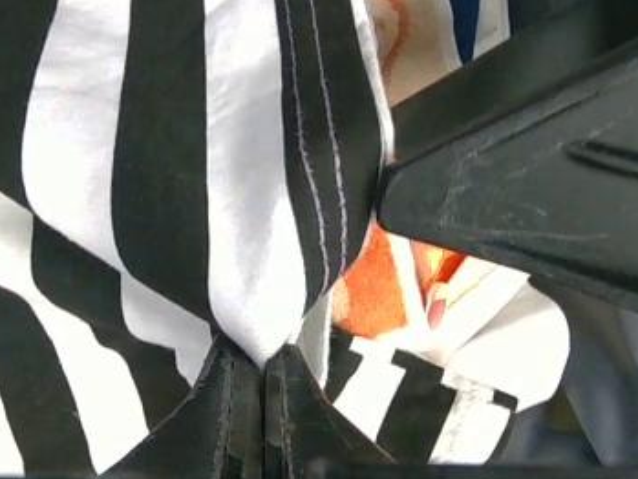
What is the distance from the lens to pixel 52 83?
0.184 meters

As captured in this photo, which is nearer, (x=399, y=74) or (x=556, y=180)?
(x=556, y=180)

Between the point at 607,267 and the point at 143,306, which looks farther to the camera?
the point at 143,306

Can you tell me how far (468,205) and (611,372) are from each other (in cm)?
21.0

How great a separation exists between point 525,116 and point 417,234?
0.030 meters

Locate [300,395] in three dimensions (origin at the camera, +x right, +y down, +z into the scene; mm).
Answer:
(-3, 23, 107)

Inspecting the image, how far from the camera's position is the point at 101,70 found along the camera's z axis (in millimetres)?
187

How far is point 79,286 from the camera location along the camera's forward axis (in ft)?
0.672

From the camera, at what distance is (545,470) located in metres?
0.035

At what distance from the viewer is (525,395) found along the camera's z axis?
11.86 inches

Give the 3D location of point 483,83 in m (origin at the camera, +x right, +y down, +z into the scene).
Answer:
(0.045, -0.043, 0.200)

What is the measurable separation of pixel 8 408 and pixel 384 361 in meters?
0.125

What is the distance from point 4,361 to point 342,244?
4.89 inches

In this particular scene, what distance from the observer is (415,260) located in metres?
0.262

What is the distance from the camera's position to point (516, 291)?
0.288 m

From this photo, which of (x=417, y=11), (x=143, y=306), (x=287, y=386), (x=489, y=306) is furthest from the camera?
(x=489, y=306)

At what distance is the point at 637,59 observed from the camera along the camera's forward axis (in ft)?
0.402

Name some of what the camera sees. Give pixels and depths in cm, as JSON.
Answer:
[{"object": "striped cloth", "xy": [39, 150], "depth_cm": 17.7}]
